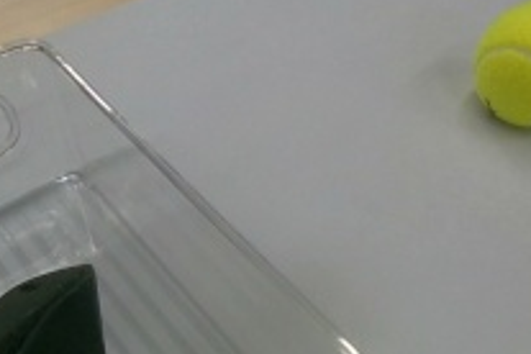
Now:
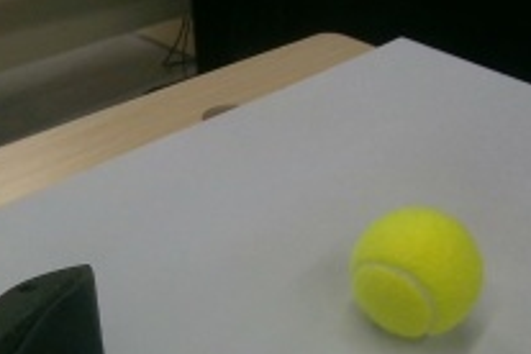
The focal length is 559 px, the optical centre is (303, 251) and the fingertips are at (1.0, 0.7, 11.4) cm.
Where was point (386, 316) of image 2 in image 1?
[505, 101]
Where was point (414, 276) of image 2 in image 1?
out of view
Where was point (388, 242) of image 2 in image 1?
[520, 26]
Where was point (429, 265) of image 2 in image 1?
out of view
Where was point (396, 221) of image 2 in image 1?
[529, 7]
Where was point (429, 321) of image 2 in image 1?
out of view
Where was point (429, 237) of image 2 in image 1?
out of view
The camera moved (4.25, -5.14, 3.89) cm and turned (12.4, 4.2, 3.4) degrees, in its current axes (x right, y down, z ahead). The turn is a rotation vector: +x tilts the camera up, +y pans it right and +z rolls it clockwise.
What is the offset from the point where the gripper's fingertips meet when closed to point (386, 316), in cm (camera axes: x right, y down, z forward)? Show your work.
Match in image 1: (505, 101)
Lens distortion: small
With the camera's turn undone = (505, 101) rotated by (-12.4, -4.2, -3.4) degrees = (448, 218)
Disparity in y = 218 - 316 = -98 px
Pixels from centre = 218 - 251 = -33 px
Depth = (focal length × move down - pixels from centre × move ahead) / disparity = (559 × (-5.14) - (-33) × 3.89) / (-98) = (-2873.26 - (-128.37)) / (-98) = -2744.89 / (-98) = 28.0 cm
Right of the camera = (x - centre x) × depth / focal length = (386 - 303) × 28.0 / 559 = 4.2 cm
Down from the camera = (y - centre y) × depth / focal length = (316 - 251) × 28.0 / 559 = 3.3 cm
From the fingertips = (right, down, depth) - fingertips = (4.2, 3.3, 28.0) - (1.0, 0.7, 11.4) = (3.2, 2.6, 16.6) cm
Is that point where the fingertips would close? no
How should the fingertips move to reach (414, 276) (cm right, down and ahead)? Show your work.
Match in image 1: out of view, so can't triangulate
Estimated depth ≈ 25.8 cm
Right of the camera = (x - centre x) × depth / focal length = (414 - 303) × 25.8 / 559 = 5.1 cm
Down from the camera = (y - centre y) × depth / focal length = (276 - 251) × 25.8 / 559 = 1.2 cm
From the fingertips = (right, down, depth) - fingertips = (5.1, 1.2, 25.8) - (1.0, 0.7, 11.4) = (4.1, 0.5, 14.4) cm
Is that point where the fingertips would close? no
